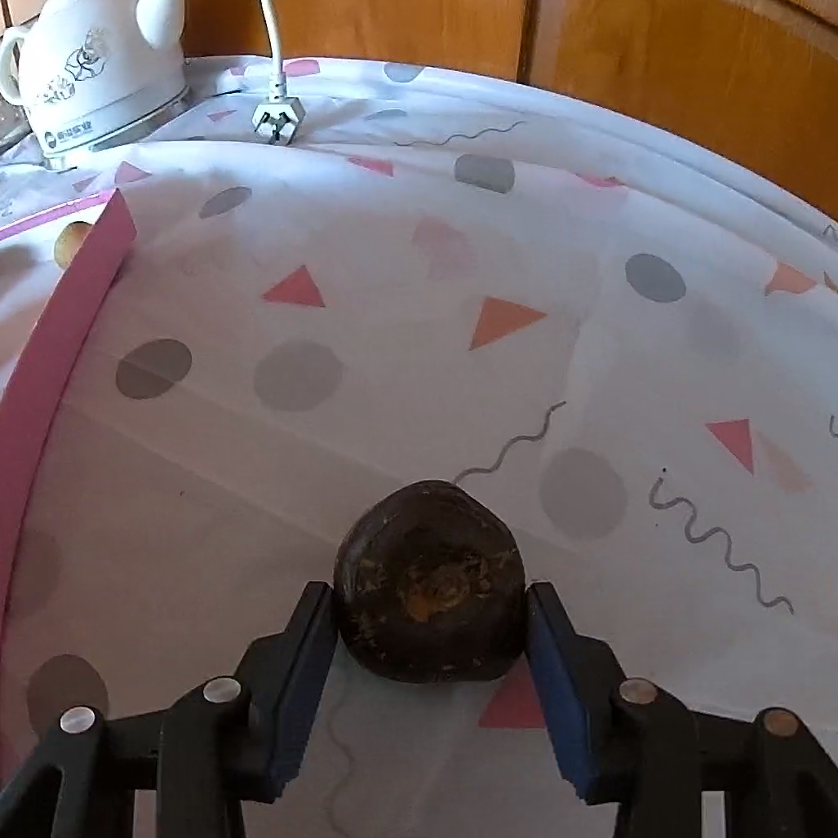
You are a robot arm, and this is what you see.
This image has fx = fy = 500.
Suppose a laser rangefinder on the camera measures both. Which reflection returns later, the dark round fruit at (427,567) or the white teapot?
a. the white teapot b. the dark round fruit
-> a
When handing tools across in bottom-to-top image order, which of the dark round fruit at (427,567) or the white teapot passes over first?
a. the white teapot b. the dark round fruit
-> b
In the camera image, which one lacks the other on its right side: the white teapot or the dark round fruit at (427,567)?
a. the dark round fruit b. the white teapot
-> a
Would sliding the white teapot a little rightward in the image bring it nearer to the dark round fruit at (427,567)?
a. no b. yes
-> b
